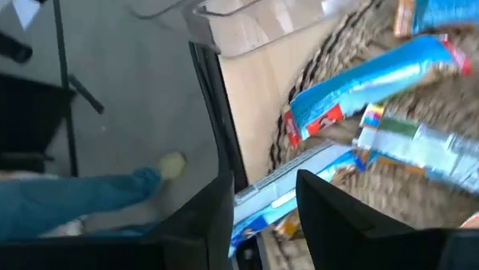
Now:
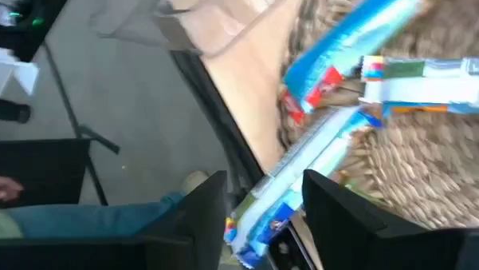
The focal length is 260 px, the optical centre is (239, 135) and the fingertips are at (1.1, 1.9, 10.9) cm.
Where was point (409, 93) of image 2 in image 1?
[396, 148]
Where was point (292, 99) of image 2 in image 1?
[293, 122]
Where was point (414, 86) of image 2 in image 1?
[402, 144]
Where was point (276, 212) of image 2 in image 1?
[253, 221]
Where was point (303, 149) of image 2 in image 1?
[292, 171]
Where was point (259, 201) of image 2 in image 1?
[239, 208]
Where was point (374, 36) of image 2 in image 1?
[381, 89]
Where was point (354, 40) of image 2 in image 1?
[363, 87]
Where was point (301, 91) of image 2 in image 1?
[304, 119]
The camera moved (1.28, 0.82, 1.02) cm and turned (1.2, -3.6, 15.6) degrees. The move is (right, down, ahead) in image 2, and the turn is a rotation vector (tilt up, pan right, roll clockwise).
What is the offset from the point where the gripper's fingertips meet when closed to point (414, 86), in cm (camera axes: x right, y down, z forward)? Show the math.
Same point in image 1: (402, 144)
Lens distortion: small
Without the rotation = (402, 144) rotated by (-1.2, 3.6, -15.6) degrees = (422, 102)
Parallax in y = 102 - 86 = 16 px
Pixels from centre = 102 - 135 = -33 px
Depth = (focal length * move down - pixels from centre * move ahead) / parallax = (260 * 0.82 - (-33) * 1.02) / 16 = (213.2 - (-33.66)) / 16 = 246.86 / 16 = 15.4 cm
Right of the camera = (x - centre x) * depth / focal length = (414 - 239) * 15.4 / 260 = 10.4 cm
Down from the camera = (y - centre y) * depth / focal length = (86 - 135) * 15.4 / 260 = -2.9 cm
Offset = (right, down, depth) - fingertips = (10.4, -2.9, 15.4) - (1.1, 1.9, 10.9) = (9.3, -4.8, 4.5) cm
Would the fingertips close on that exact spot? no
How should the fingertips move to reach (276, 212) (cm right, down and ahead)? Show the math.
Same point in image 1: (253, 221)
Lens distortion: small
Without the rotation = (253, 221) rotated by (-1.2, 3.6, -15.6) degrees = (293, 218)
Parallax in x = 293 - 276 = 17 px
Pixels from centre = 293 - 239 = 54 px
Depth = (focal length * move right - pixels from centre * move ahead) / parallax = (260 * 1.28 - 54 * 1.02) / 17 = (332.8 - 55.08) / 17 = 277.72 / 17 = 16.3 cm
Right of the camera = (x - centre x) * depth / focal length = (276 - 239) * 16.3 / 260 = 2.3 cm
Down from the camera = (y - centre y) * depth / focal length = (212 - 135) * 16.3 / 260 = 4.8 cm
Offset = (right, down, depth) - fingertips = (2.3, 4.8, 16.3) - (1.1, 1.9, 10.9) = (1.2, 2.9, 5.4) cm
Would the fingertips close on that exact spot? no
